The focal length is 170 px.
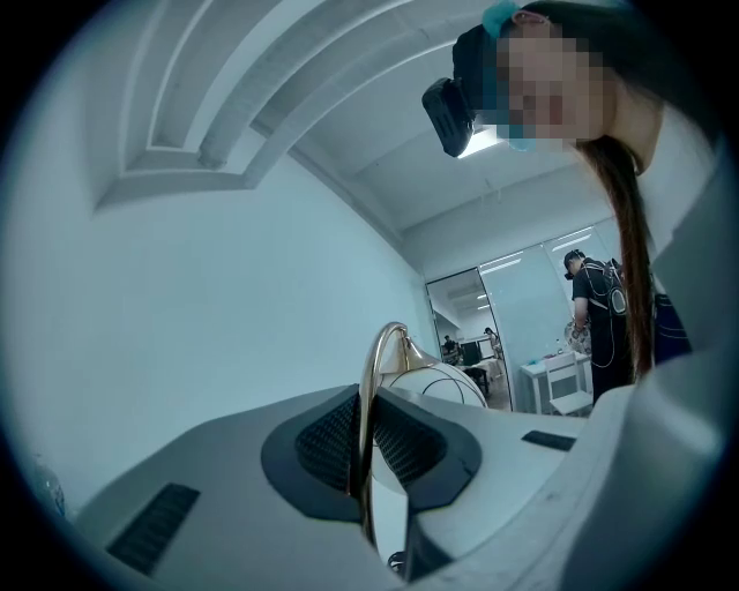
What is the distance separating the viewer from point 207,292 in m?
0.426

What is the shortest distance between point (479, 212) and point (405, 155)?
153.7 centimetres

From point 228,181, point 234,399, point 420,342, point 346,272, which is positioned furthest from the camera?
point 420,342

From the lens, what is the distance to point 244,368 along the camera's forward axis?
1.513 feet

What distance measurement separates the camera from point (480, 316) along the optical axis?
304.3cm

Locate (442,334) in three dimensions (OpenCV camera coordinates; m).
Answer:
(1.190, 0.633, 2.640)

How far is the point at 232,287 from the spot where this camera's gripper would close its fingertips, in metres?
0.615

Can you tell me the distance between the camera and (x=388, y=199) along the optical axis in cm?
239.6

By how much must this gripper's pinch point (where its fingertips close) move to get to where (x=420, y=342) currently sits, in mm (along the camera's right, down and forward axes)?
(601, 502, 1842)

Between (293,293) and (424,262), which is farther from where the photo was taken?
(424,262)

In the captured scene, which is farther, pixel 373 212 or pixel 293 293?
pixel 373 212

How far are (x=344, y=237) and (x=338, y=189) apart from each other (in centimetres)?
83.1

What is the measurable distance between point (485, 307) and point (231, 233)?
3446 millimetres

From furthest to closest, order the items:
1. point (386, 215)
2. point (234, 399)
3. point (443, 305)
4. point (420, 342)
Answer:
point (443, 305)
point (386, 215)
point (420, 342)
point (234, 399)

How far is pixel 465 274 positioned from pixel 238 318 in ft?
9.355

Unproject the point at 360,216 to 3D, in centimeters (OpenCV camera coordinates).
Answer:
(-7.3, -73.2, 154.1)

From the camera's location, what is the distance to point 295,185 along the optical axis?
89.5cm

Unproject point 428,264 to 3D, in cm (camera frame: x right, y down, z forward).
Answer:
(98.7, -49.2, 274.7)

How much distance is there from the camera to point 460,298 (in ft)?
10.027

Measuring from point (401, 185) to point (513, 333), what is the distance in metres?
2.568

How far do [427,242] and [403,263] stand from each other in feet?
3.076

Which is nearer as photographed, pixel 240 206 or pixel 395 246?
pixel 240 206

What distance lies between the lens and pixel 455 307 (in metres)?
3.219

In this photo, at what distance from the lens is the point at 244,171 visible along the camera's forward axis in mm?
604

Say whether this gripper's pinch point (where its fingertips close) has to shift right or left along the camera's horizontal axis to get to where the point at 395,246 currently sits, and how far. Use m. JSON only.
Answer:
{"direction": "right", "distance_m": 0.413}

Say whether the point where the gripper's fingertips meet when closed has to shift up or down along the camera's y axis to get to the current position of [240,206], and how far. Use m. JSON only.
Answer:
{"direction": "up", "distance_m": 0.424}

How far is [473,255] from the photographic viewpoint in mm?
2396
